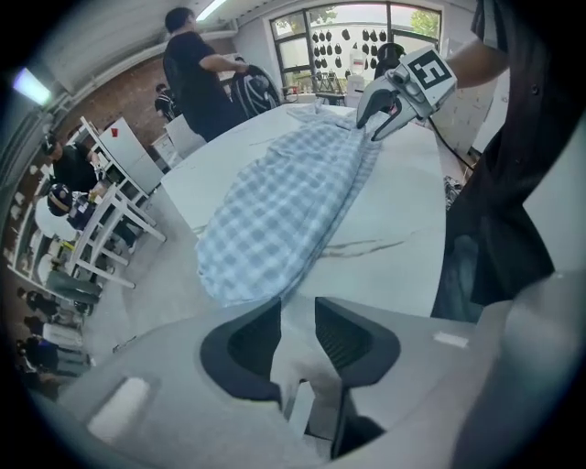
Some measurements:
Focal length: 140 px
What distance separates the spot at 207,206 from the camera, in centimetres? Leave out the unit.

21.9

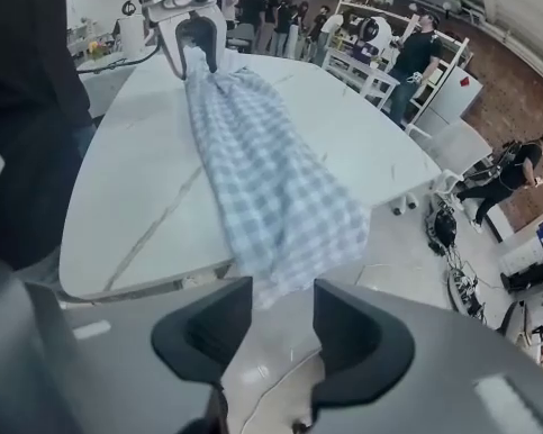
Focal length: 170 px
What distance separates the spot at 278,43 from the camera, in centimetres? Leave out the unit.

281.2

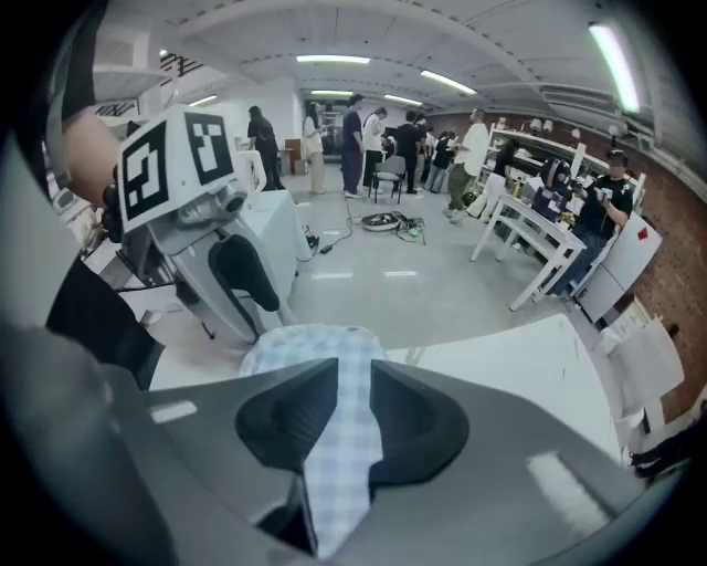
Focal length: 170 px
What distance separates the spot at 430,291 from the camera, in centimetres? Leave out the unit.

128.9

